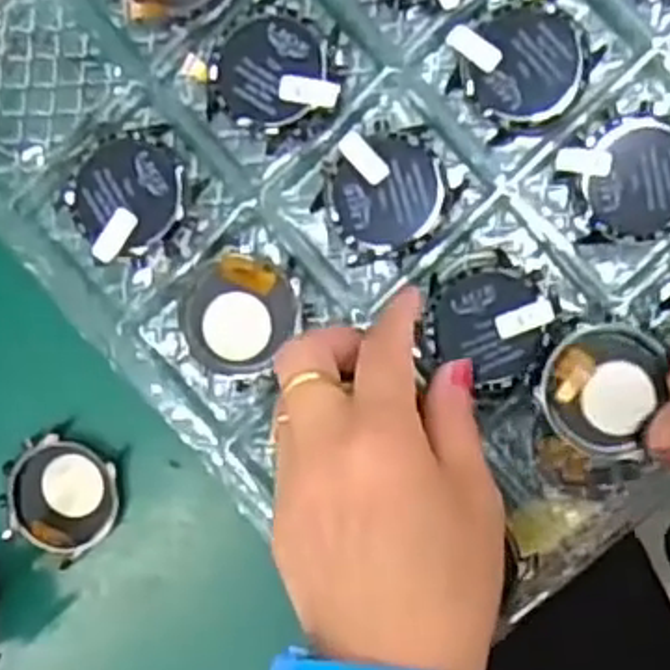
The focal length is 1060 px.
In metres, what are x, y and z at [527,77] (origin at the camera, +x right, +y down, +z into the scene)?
(0.068, -0.090, 0.378)

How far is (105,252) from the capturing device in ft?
1.28

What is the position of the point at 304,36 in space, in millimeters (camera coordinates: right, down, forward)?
(-11, -106, 388)

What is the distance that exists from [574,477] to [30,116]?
9.58 inches

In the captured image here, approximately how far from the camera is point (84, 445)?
42.2 cm

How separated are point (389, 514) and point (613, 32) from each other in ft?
0.64

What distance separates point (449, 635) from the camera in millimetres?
298

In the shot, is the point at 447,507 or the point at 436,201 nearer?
the point at 447,507

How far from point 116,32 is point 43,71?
0.103ft

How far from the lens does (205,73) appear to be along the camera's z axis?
0.40 m

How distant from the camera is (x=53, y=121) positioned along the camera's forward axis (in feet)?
1.32

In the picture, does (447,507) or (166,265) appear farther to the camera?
(166,265)

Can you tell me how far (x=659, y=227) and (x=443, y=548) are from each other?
0.496 ft

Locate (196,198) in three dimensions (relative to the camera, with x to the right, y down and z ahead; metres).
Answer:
(-0.051, -0.050, 0.397)

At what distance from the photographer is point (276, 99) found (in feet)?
1.27

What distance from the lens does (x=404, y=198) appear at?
0.38 meters

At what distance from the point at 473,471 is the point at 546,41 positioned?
156 mm

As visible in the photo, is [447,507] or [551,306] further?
[551,306]

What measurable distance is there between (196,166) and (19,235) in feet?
0.24

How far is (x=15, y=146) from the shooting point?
40.4 centimetres

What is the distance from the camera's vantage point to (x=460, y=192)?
38.6cm
